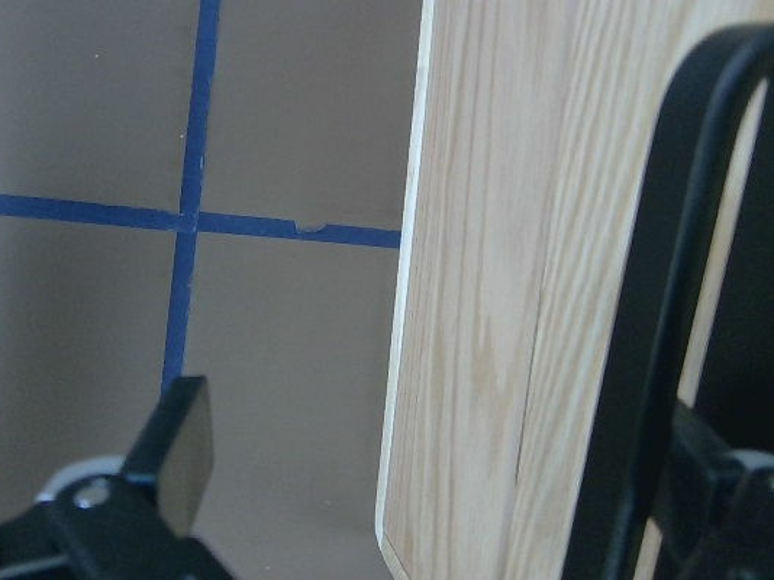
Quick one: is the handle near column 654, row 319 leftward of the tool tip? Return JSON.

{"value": false}

